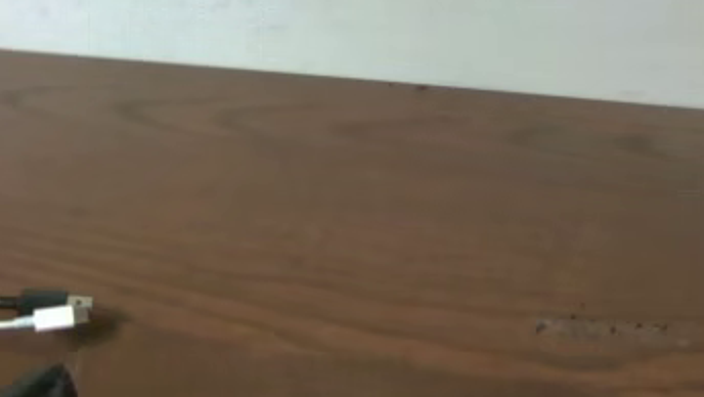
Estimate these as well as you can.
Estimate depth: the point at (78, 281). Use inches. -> 15.1 in.
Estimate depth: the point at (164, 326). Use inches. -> 13.8 in.
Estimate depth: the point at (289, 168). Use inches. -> 19.1 in.
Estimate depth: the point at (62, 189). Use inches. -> 18.4 in.
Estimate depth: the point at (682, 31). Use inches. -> 21.0 in.
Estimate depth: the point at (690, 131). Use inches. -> 20.6 in.
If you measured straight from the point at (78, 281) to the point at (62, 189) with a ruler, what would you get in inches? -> 4.3 in.
